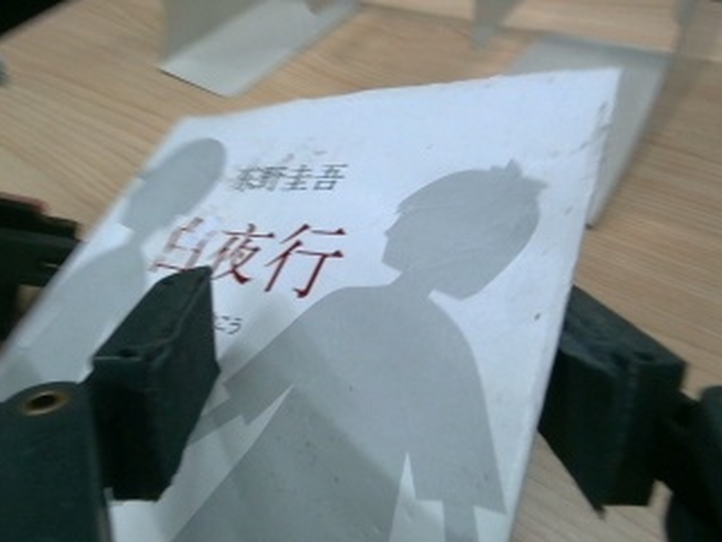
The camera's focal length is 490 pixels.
Does pixel (414, 427) fall at a range of less than 0.043 m from the camera? True or false? false
Does pixel (339, 68) fall at a range of less than 0.2 m from the camera? True or false? false
Does the book near (382, 184) fall at a range of less than 0.23 m from the camera? True or false? true
